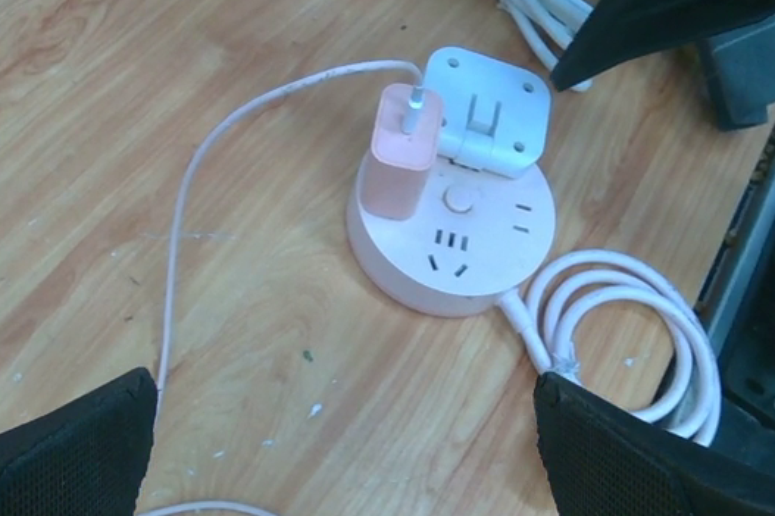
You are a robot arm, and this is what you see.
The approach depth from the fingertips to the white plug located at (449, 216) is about 14.6 cm.
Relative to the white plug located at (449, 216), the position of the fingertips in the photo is lower.
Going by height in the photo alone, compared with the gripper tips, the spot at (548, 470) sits lower.
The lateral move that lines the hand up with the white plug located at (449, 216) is 4.8 cm right.
